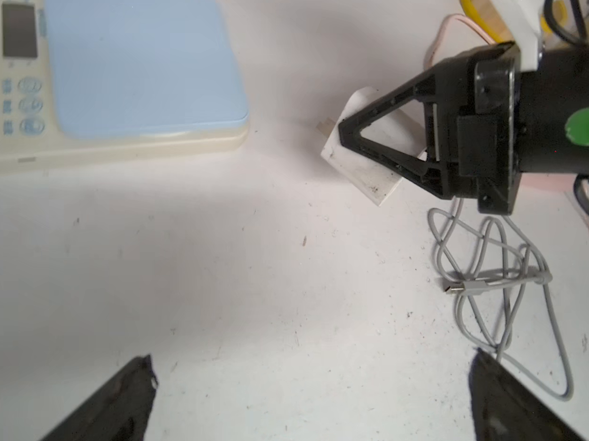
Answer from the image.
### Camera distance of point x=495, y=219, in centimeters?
35.4 centimeters.

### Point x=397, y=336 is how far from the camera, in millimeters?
271 millimeters.

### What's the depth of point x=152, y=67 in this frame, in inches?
9.1 inches.

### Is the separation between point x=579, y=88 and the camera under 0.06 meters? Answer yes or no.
No.

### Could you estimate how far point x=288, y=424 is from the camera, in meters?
0.223 meters.

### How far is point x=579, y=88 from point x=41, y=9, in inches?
13.0 inches.

